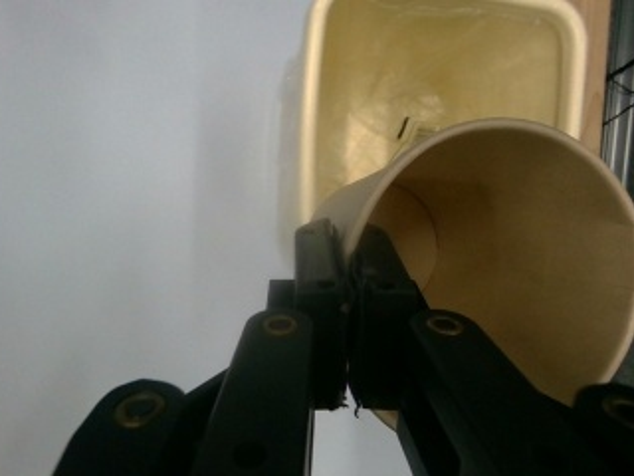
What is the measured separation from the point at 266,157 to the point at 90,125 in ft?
0.460

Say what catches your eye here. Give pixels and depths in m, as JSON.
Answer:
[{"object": "tan paper cup", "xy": [512, 260], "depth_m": 0.170}]

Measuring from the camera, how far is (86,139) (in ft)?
1.072

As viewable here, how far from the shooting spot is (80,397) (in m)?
0.343

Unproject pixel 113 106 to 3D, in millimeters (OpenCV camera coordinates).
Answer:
(-160, -104, 329)

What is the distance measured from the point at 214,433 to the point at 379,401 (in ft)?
0.138

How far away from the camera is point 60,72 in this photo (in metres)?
0.318

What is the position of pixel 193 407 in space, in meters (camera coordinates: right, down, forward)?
(-0.018, 0.025, 0.061)

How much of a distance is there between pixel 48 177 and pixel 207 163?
12.2 cm

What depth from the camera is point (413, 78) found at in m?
0.362

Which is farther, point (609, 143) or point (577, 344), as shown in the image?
point (609, 143)

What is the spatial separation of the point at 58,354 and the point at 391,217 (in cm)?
29.5

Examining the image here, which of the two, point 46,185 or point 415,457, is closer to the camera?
point 415,457

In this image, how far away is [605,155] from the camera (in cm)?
124.4

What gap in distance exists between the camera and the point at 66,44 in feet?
1.041

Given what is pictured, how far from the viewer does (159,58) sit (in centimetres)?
33.4

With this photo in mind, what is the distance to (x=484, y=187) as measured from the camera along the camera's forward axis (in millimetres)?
166

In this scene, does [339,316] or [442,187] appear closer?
[339,316]
